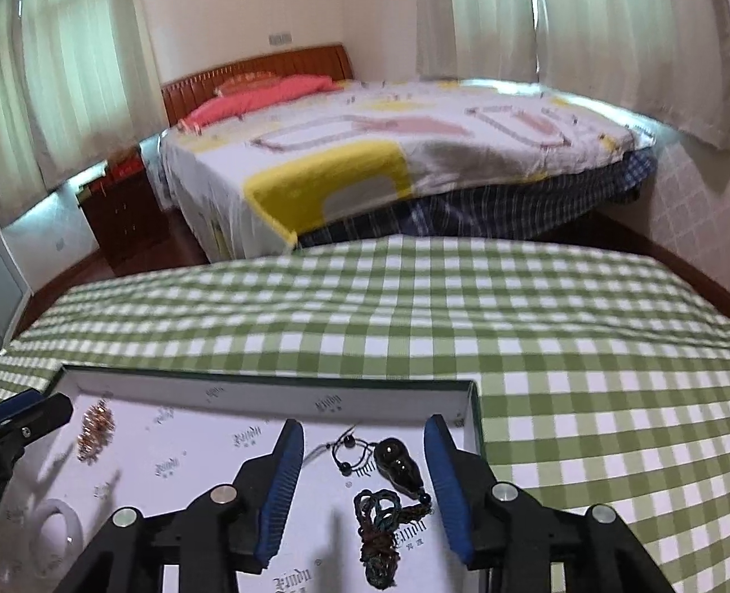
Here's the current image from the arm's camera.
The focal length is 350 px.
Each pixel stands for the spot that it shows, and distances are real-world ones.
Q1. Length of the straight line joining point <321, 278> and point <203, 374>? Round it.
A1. 17 centimeters

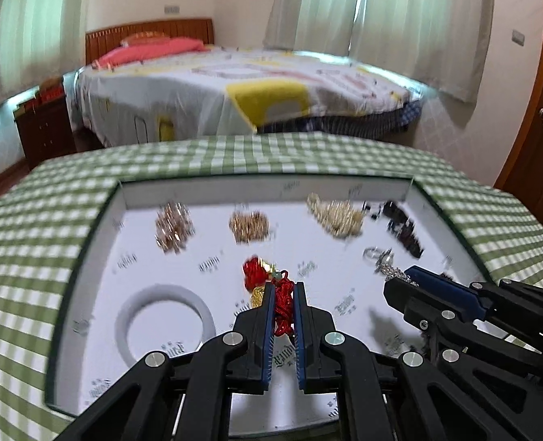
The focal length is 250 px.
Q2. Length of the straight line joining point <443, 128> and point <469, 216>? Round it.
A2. 139 centimeters

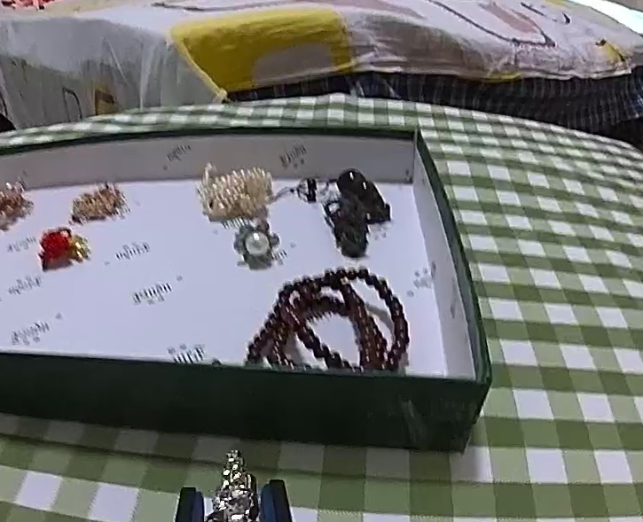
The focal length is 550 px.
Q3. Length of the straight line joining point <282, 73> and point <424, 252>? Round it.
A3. 40 centimeters

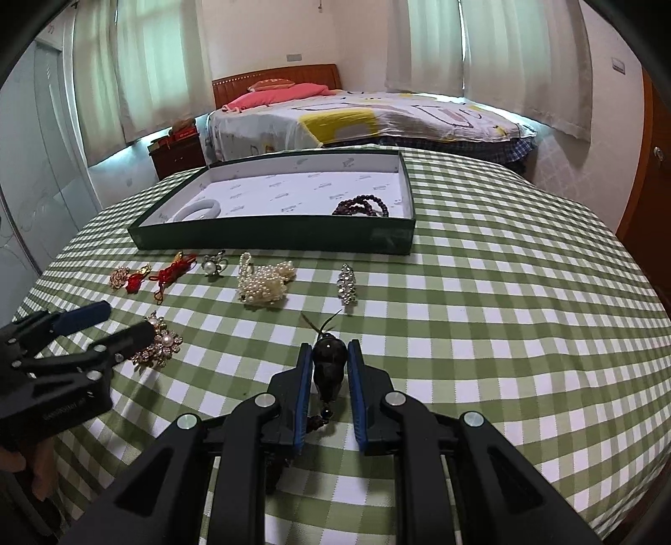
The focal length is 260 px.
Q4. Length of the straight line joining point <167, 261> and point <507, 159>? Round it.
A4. 145 centimeters

